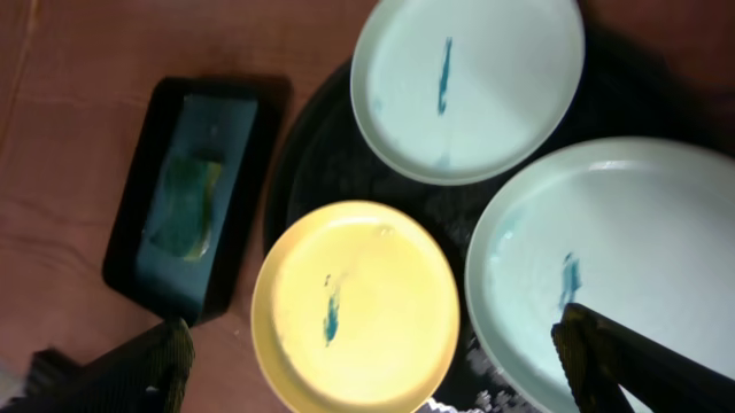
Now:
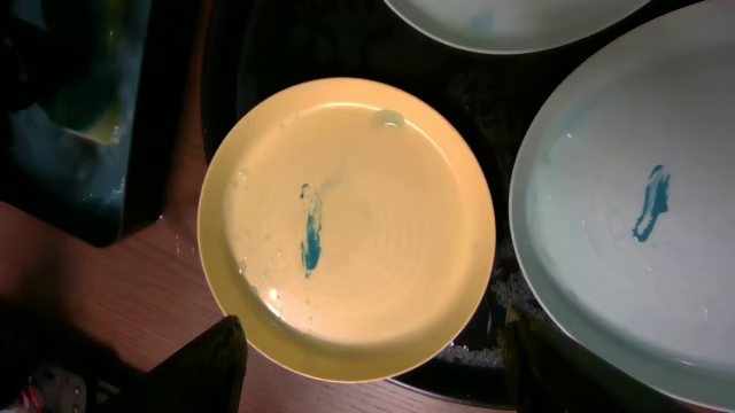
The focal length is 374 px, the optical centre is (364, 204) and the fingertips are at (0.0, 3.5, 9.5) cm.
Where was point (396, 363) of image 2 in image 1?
out of view
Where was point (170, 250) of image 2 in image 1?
[232, 331]
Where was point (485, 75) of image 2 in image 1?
[448, 196]
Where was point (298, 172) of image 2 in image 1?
[323, 267]
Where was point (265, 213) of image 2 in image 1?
[300, 297]
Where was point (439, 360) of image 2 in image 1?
out of view
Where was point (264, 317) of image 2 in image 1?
[294, 379]
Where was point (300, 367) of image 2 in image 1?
out of view
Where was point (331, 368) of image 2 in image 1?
out of view
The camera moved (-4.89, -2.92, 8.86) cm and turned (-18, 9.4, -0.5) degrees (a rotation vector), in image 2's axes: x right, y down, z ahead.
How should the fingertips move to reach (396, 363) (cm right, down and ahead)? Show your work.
Same point in image 1: out of view, so can't triangulate
Estimated depth ≈ 22.4 cm
Right of the camera = (x - centre x) · depth / focal length = (396 - 364) · 22.4 / 374 = 1.9 cm
Down from the camera = (y - centre y) · depth / focal length = (363 - 204) · 22.4 / 374 = 9.5 cm
From the fingertips = (right, down, depth) - fingertips = (1.9, 9.5, 22.4) - (0.0, 3.5, 9.5) = (1.9, 6.0, 12.9) cm
Is that point where the fingertips would close? no
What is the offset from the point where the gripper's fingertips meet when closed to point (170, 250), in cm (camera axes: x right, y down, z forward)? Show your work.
Same point in image 1: (232, 331)
Lens distortion: small
Corrected for the turn = (232, 331) rotated by (18, -9.4, 0.5) degrees = (167, 212)
Disparity in y = 212 - 250 = -38 px
Pixels from centre = 212 - 204 = 8 px
Depth = (focal length · move down - pixels from centre · move ahead) / disparity = (374 · (-2.92) - 8 · 8.86) / (-38) = (-1092.08 - 70.88) / (-38) = -1162.96 / (-38) = 30.6 cm
Right of the camera = (x - centre x) · depth / focal length = (170 - 364) · 30.6 / 374 = -15.9 cm
Down from the camera = (y - centre y) · depth / focal length = (250 - 204) · 30.6 / 374 = 3.8 cm
From the fingertips = (right, down, depth) - fingertips = (-15.9, 3.8, 30.6) - (0.0, 3.5, 9.5) = (-15.9, 0.3, 21.1) cm
Is that point where the fingertips would close? no
